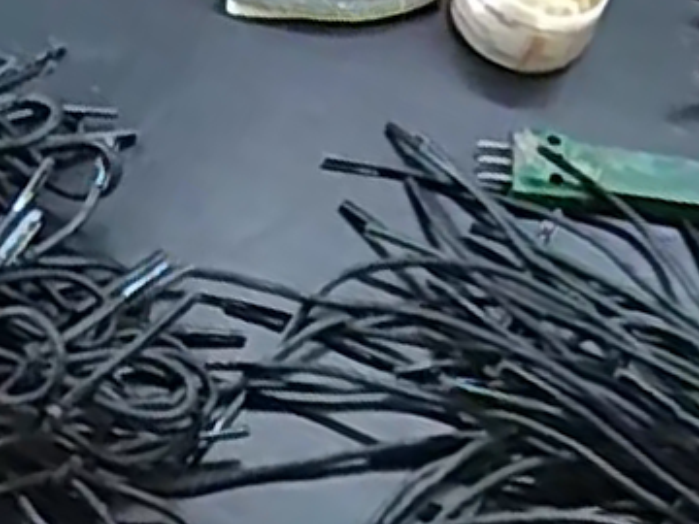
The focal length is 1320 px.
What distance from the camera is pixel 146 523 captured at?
30.3 cm

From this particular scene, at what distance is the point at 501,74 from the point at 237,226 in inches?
4.06

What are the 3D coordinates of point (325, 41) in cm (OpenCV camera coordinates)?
(-0.7, -6.7, 40.0)

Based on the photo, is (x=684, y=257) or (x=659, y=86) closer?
(x=684, y=257)

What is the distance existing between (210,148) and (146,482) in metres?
0.103

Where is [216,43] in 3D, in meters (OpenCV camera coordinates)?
(-0.040, -0.066, 0.392)

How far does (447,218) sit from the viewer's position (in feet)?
1.219

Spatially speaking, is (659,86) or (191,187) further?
(659,86)

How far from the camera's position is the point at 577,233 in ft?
1.198

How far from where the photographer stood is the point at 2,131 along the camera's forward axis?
1.079 feet

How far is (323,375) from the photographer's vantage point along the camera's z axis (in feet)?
1.095

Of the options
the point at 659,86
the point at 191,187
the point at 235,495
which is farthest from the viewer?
the point at 659,86

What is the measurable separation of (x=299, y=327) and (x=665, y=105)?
151 mm

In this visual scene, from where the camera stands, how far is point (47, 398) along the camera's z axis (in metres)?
0.284

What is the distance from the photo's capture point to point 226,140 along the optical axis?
0.371 m

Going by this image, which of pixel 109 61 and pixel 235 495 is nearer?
pixel 235 495

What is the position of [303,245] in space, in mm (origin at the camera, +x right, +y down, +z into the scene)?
(-12, -4, 354)

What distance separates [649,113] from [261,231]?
0.447 ft

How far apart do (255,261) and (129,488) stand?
7.1 centimetres

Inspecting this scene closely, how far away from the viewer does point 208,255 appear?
34.5 centimetres

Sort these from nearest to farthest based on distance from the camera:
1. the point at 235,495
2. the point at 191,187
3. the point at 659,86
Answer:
1. the point at 235,495
2. the point at 191,187
3. the point at 659,86

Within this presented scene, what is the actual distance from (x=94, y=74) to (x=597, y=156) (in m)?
0.145

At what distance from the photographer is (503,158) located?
1.242 feet
